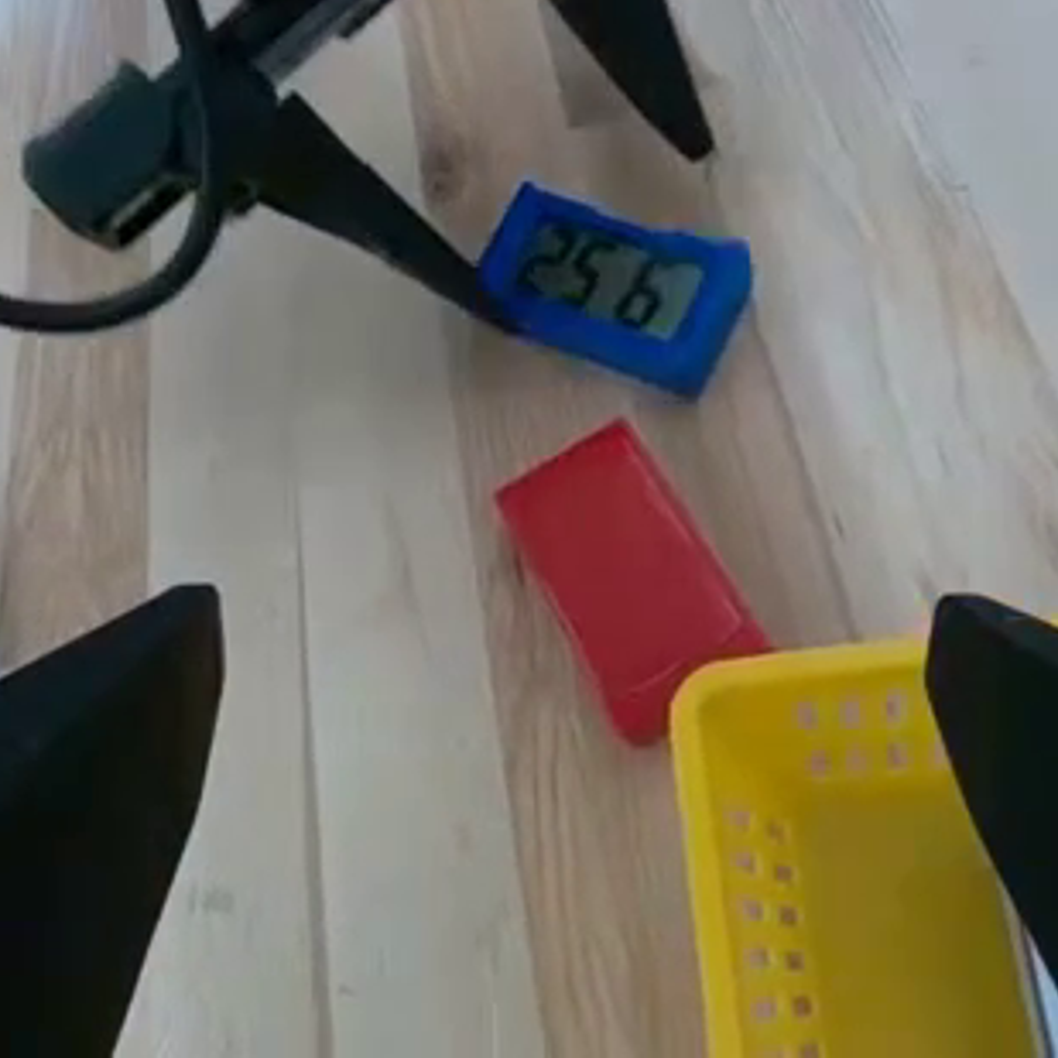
How far is the red block near <618, 556> from me, looking through this camera? Round it.
Answer: 23 centimeters
How far is the small blue clock-like block near <624, 292> from me, looking through this camera? Round it.
Answer: 26 centimeters
how big is the small blue clock-like block near <624, 292> lengthwise
Round it.
Answer: 6 centimeters
Determine the physical width of the small blue clock-like block near <624, 292>. Round it.
Answer: 3 centimeters
